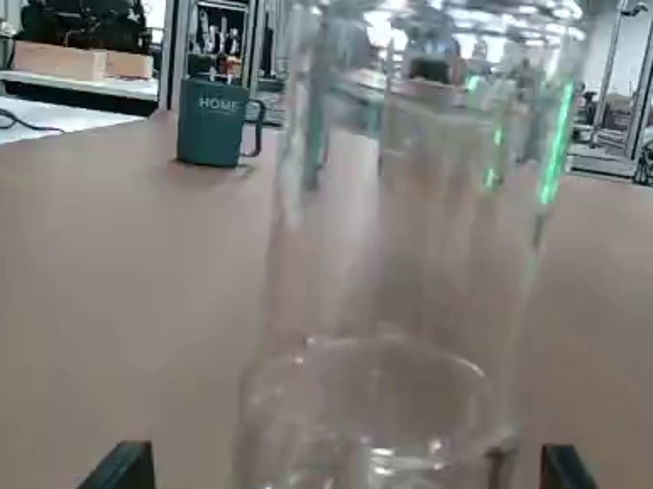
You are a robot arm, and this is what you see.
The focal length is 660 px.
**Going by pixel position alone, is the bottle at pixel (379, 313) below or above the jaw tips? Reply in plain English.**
The bottle at pixel (379, 313) appears above the jaw tips in the image.

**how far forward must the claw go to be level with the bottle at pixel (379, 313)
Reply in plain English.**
In the pointing direction, the distance still to close between the jaws and the bottle at pixel (379, 313) is 0.010 m.

